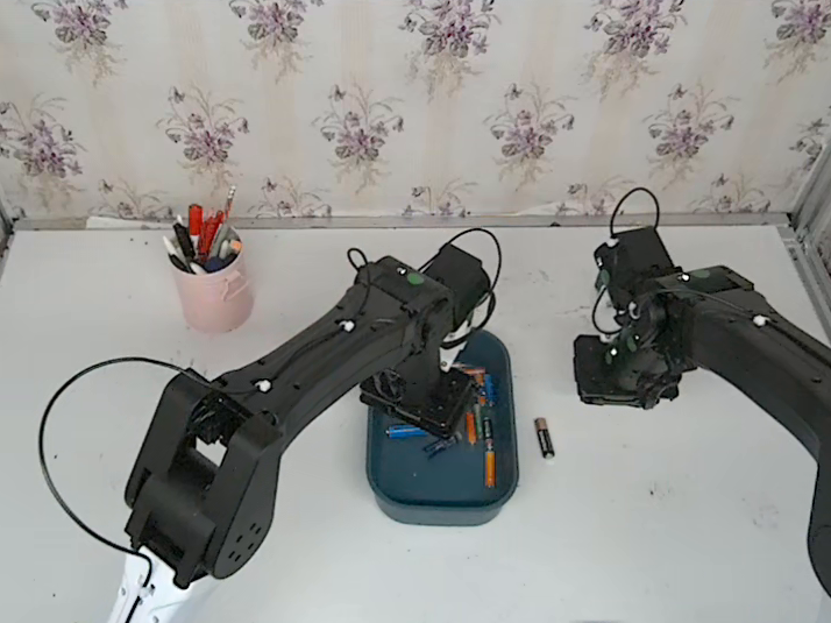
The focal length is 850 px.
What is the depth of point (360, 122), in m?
1.16
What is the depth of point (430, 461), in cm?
97.8
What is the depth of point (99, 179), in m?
1.21
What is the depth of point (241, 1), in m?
1.02
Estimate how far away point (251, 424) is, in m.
0.57
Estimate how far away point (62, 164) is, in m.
1.19
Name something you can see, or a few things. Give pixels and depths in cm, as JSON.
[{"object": "pink pen cup", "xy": [224, 297], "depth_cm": 103.9}]
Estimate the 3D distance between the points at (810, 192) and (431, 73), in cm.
58.8
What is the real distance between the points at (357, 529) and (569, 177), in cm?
60.2
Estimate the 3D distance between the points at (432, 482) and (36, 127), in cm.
70.2
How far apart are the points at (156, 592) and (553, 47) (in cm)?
80.7
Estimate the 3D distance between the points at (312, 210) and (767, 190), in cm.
67.2
